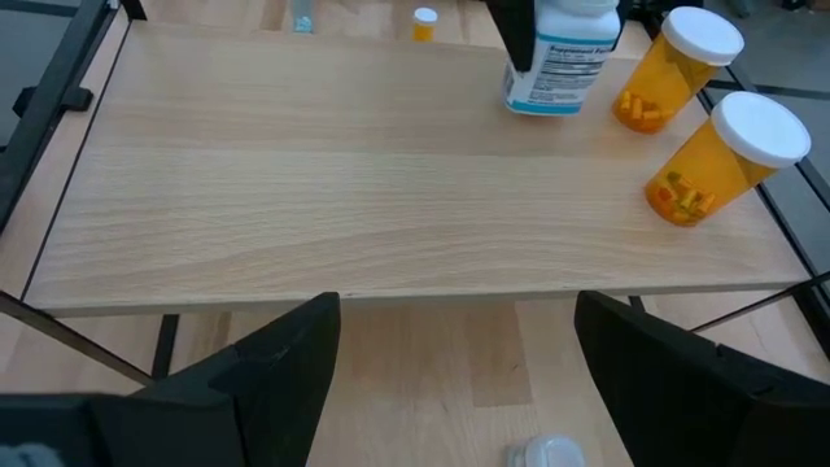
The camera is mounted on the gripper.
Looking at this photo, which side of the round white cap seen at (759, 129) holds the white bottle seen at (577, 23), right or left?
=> Left
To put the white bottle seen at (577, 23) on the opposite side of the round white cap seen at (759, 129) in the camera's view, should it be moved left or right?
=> Right
